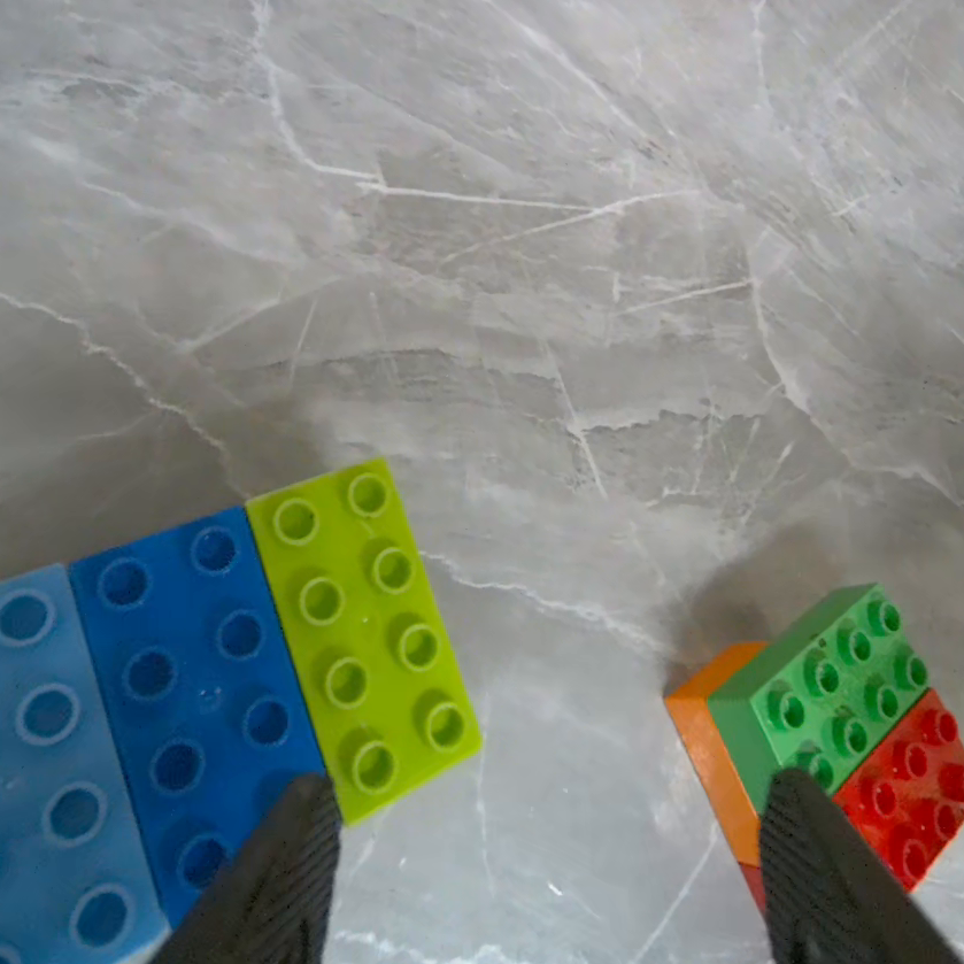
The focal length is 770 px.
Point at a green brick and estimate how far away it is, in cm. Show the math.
Position in the image: (342, 563)
Endpoints: (294, 664), (439, 616)
Apparent span = √((439 - 294)² + (664 - 616)²) = 153 px
Physical span ≈ 3.1 cm
Distance from the camera = focal length × physical span / apparent span = 770 × 3.1 / 153 = 15.6 cm
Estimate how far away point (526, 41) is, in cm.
29.0
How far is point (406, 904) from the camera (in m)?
0.18
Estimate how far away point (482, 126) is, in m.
0.27
